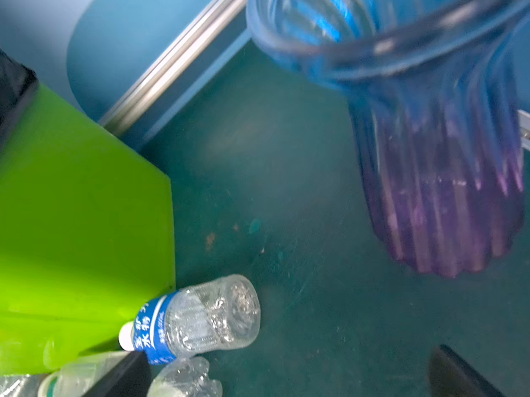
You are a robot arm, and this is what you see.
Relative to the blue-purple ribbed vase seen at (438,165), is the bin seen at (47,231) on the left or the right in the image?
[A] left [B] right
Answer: [A] left
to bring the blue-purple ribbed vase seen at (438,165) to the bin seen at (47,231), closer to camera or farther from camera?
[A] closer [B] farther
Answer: [B] farther
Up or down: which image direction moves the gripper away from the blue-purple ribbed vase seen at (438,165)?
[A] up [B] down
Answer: [B] down
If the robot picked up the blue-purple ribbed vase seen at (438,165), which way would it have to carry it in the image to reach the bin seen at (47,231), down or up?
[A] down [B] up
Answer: [A] down
